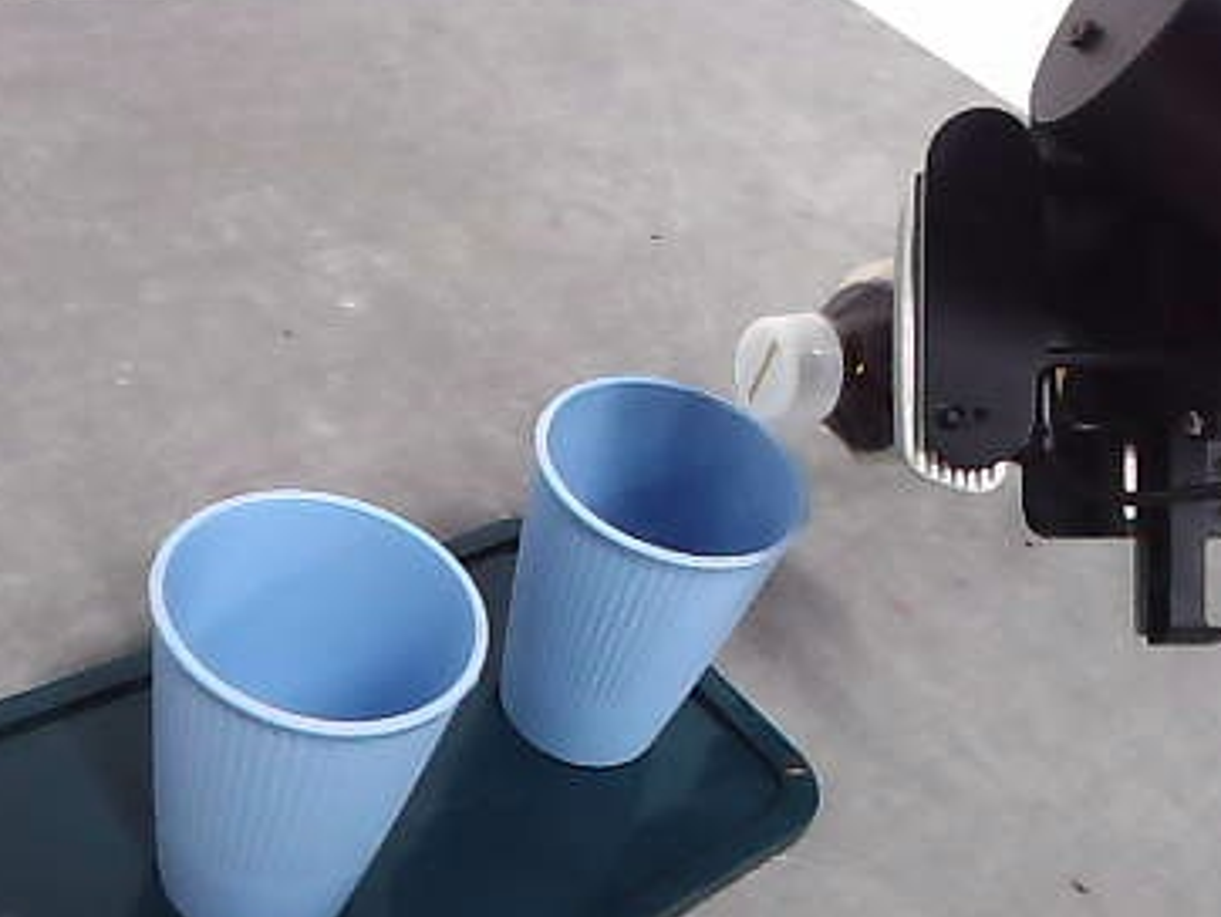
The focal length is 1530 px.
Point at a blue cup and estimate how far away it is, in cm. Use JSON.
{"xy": [322, 635], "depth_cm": 42.3}
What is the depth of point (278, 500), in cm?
39.5
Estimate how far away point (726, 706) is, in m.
0.537
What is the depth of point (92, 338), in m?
0.605
